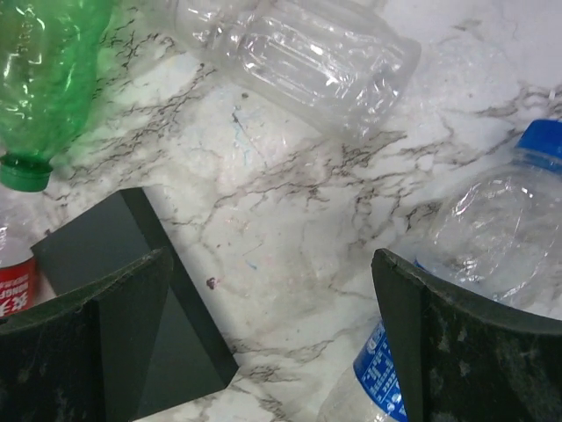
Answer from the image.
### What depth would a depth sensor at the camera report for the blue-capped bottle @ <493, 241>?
The estimated depth of the blue-capped bottle @ <493, 241> from the camera is 20.7 cm.

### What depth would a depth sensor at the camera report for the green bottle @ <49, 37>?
The estimated depth of the green bottle @ <49, 37> from the camera is 20.3 cm.

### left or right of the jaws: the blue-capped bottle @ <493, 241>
With respect to the fingers, the blue-capped bottle @ <493, 241> is located on the right.

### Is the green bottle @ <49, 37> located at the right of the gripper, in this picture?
No

